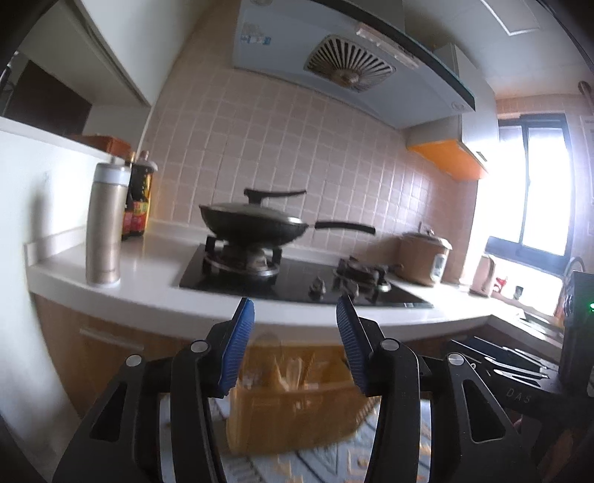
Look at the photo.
Q: Give me the range from the camera to the lidded dark wok located at column 253, row 223.
A: 51.1 cm
Q: Give me the range from the camera to the white tabletop located at column 149, row 282.
A: 36.2 cm
Q: Give me the range from the camera to the point at column 430, row 316.
A: 53.6 cm
Q: Give me the range from the camera to the tan woven-look utensil holder located at column 297, row 416.
A: 18.8 cm
Q: Give me the range from the camera to the point at column 270, row 403.
A: 17.2 cm
Q: Give me the range from the camera to the champagne-coloured steel flask located at column 106, row 223.
A: 26.6 cm
Q: The point at column 481, row 236 is how far from the camera?
A: 115.8 cm
Q: Let me know the depth of the point at column 291, row 90.
A: 83.4 cm
